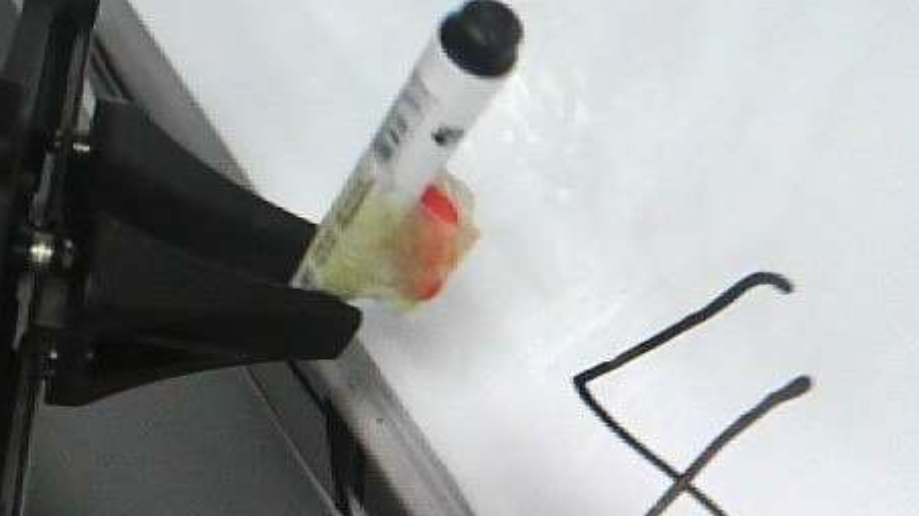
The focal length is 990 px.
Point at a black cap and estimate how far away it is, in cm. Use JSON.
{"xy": [480, 37], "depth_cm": 17.4}
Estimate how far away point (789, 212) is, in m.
0.261
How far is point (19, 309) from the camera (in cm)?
19.9
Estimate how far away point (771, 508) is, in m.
0.262
